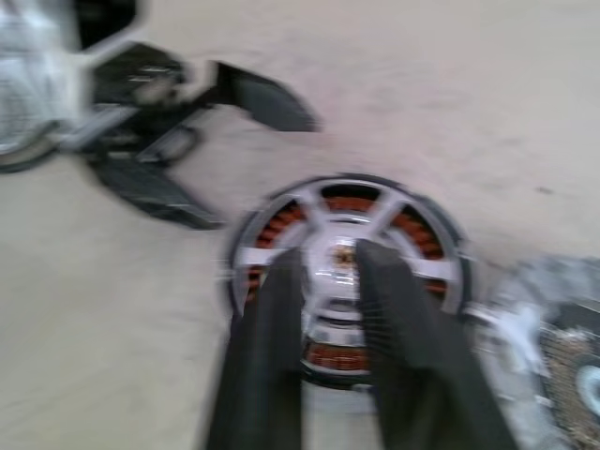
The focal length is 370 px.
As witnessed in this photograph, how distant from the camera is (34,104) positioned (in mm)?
221

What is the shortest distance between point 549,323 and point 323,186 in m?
0.10

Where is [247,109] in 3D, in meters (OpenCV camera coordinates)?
(-0.029, -0.069, 0.218)

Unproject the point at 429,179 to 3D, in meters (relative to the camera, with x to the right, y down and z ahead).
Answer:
(0.072, -0.025, 0.198)

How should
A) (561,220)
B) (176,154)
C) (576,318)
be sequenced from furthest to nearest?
1. (176,154)
2. (561,220)
3. (576,318)

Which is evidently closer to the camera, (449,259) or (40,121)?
(449,259)

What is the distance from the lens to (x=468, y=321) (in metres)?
0.13

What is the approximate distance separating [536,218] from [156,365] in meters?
0.18

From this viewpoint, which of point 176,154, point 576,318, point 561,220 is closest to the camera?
point 576,318

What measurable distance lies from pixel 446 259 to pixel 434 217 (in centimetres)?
1.7

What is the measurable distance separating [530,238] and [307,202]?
106 mm

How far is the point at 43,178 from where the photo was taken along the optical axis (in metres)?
0.22

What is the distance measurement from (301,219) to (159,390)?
8.7cm

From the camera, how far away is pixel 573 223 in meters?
0.17

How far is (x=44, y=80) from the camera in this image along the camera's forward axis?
19.6cm

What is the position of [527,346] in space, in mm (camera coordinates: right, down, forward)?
(82, 43, 129)

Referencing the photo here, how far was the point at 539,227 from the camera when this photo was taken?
17.2 cm

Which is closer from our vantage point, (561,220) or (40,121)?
(561,220)

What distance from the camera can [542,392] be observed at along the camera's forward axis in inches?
4.84

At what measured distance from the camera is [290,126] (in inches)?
8.19

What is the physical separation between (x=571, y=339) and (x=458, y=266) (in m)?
0.05

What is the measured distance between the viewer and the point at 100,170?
16.8 cm

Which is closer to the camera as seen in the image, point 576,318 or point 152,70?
point 576,318
